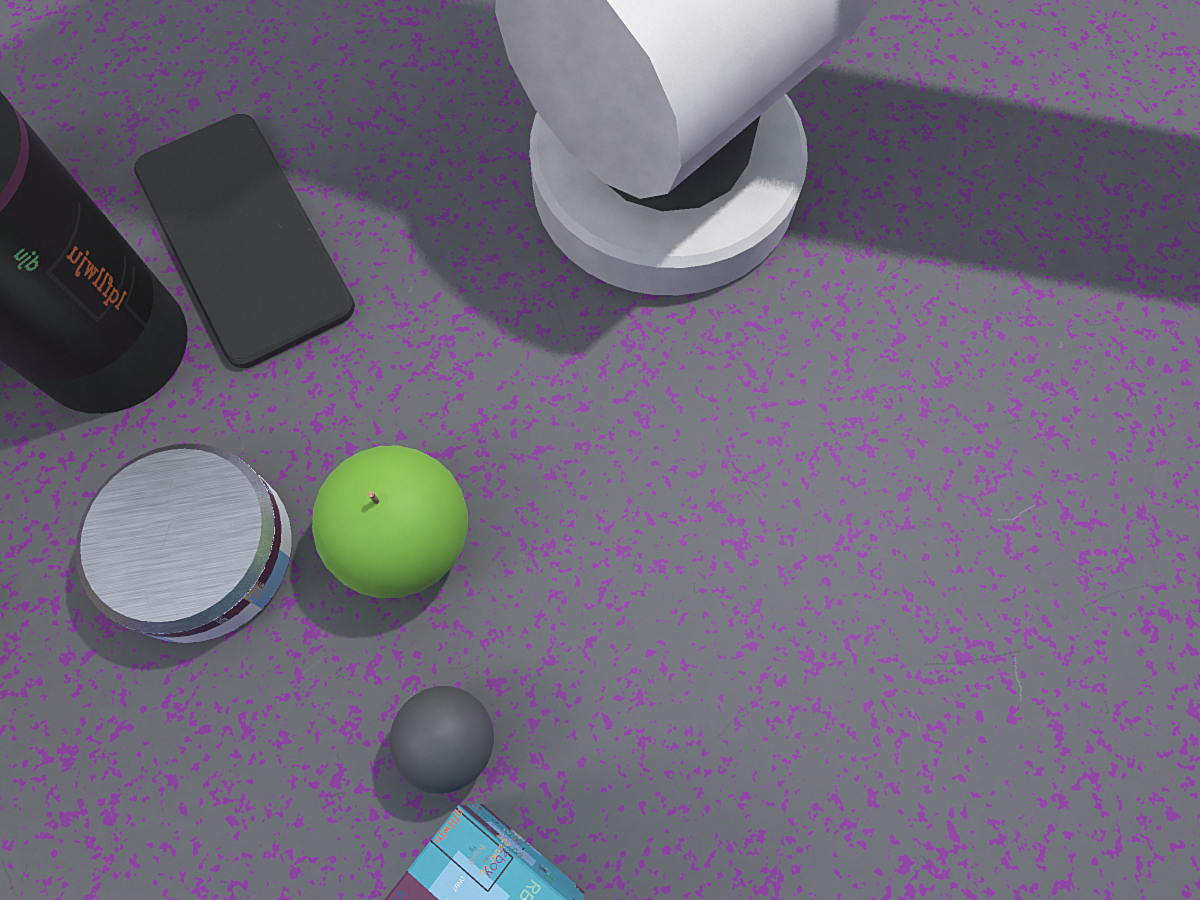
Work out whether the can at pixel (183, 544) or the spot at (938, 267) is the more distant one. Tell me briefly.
The spot at (938, 267), by depth.

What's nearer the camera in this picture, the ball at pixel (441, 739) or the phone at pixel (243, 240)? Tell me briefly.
The ball, I think.

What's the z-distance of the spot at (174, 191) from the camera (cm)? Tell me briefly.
About 50.2 centimeters from the camera.

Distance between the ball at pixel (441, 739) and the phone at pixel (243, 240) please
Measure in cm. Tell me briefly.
Somewhere around 27.8 centimeters.

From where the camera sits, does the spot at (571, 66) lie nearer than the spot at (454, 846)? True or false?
False

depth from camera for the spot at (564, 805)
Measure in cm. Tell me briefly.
40.9 centimeters, roughly.

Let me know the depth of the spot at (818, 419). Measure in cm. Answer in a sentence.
It's about 47.0 centimeters away.

